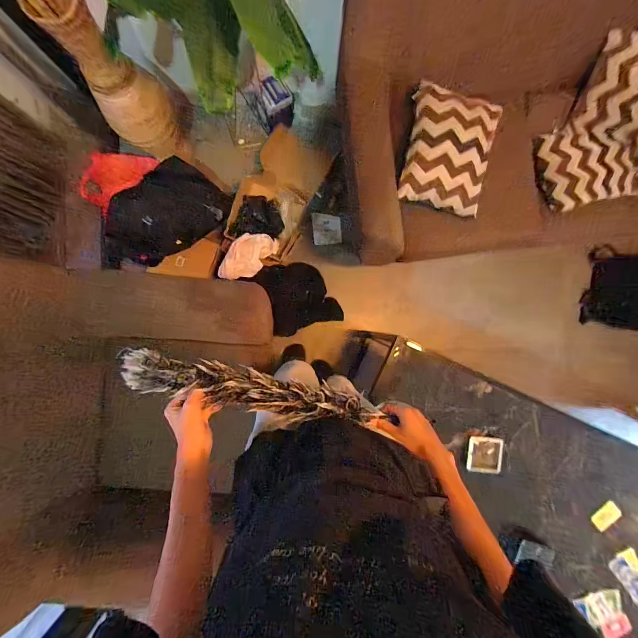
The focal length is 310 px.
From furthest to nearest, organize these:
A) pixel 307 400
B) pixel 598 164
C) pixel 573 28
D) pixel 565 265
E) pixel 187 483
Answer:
pixel 565 265
pixel 598 164
pixel 573 28
pixel 307 400
pixel 187 483

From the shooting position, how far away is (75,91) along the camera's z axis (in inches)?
50.67

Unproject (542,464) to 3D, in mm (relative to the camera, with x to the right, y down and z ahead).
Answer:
(720, 470, 986)

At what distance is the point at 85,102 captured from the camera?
1329 mm

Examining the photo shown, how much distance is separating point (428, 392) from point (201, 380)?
2.317 feet

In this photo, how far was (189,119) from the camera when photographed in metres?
1.314

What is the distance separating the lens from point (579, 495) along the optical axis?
102.2 centimetres

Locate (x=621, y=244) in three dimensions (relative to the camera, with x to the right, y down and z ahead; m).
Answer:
(1.466, -0.360, 1.485)

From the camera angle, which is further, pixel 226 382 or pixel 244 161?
pixel 244 161

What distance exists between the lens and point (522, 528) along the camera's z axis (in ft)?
3.185

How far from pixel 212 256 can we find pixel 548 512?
61.15 inches

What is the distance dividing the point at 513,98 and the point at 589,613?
69.96 inches

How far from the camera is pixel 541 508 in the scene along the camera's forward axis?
0.975 m

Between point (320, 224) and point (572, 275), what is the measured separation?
1.225 metres

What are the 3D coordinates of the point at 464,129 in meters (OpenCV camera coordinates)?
(0.427, -0.560, 0.902)

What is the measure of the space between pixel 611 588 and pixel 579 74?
1699 mm

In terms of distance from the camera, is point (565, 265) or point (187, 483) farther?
point (565, 265)

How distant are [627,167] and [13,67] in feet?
7.402

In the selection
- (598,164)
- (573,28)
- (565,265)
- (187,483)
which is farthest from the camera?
(565,265)

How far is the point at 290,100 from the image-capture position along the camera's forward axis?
130.8cm

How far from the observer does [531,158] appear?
1.150 m

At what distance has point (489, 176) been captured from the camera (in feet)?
4.312

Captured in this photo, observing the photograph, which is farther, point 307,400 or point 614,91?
point 614,91
